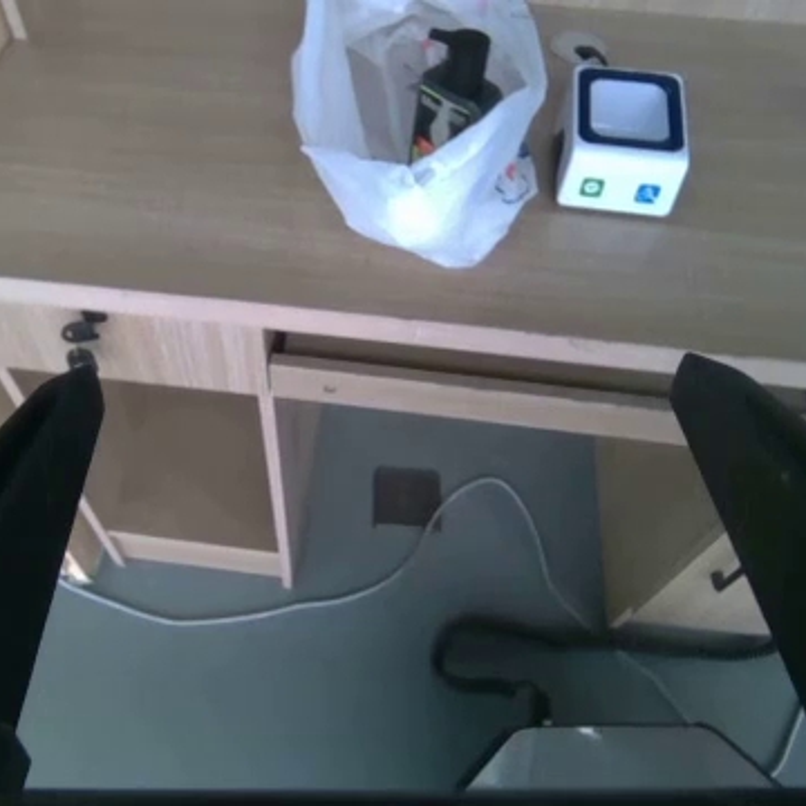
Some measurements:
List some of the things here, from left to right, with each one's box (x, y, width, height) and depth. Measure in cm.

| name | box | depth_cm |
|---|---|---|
| white plastic bag | [293, 0, 253, 269] | 68.5 |
| black bottle | [410, 29, 92, 134] | 52.7 |
| white payment speaker box | [557, 63, 133, 154] | 56.4 |

